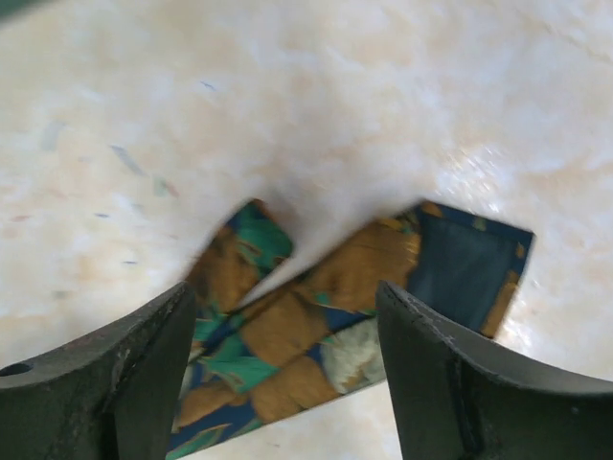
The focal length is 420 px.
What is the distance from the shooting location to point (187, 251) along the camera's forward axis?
9.65 inches

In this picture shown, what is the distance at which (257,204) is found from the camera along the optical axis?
207 millimetres

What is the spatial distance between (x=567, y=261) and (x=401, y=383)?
142 mm

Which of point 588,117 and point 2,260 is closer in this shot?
point 588,117

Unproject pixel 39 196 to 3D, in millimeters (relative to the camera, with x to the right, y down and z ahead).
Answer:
(-171, -21, 259)

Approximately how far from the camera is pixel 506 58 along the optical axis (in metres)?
0.201

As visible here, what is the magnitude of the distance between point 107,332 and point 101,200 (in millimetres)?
180

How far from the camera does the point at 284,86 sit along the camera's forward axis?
0.728 ft

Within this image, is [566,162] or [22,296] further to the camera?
[22,296]

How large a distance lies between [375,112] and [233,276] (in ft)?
0.364

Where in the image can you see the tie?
(312, 335)

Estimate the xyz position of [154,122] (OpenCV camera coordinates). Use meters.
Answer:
(-0.088, -0.063, 0.238)

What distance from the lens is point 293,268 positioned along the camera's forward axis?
0.769 ft

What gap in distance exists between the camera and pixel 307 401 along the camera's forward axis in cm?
23.4

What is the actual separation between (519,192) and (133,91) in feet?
0.715

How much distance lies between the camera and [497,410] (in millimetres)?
63

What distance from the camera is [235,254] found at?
202 millimetres

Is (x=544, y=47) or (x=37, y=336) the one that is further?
(x=37, y=336)
